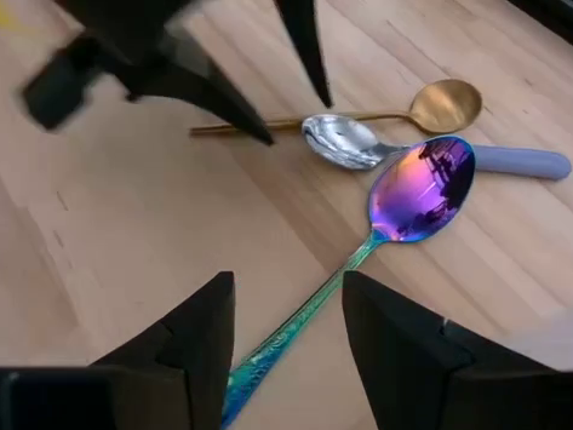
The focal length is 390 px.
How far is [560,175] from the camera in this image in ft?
0.82

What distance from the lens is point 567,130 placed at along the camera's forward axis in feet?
0.92

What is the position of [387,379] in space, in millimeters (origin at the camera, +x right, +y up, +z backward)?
(20, -34, -81)

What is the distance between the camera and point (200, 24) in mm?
278

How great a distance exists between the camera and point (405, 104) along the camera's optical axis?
27.0cm

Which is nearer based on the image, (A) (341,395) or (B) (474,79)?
(A) (341,395)

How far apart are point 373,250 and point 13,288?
0.593ft

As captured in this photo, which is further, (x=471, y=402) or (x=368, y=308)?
(x=368, y=308)

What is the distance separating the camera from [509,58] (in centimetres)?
30.8

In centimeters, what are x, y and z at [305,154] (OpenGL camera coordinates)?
(1.1, 3.6, -23.7)

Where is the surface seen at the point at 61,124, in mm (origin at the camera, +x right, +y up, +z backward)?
(-99, 40, -164)

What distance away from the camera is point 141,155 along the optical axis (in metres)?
0.22

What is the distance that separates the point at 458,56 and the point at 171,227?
246 mm

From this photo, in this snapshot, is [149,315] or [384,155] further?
[384,155]

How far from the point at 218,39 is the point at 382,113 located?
125 millimetres

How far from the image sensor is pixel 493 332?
203 mm

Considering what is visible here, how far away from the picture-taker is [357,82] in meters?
0.27

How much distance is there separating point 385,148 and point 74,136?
0.607 ft

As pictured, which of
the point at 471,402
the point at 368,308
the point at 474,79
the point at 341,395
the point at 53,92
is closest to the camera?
the point at 471,402

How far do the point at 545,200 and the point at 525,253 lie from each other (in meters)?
0.04

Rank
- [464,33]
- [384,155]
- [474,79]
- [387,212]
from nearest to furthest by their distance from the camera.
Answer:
[387,212] → [384,155] → [474,79] → [464,33]

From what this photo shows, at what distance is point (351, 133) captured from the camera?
0.765 feet

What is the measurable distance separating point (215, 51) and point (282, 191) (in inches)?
4.70
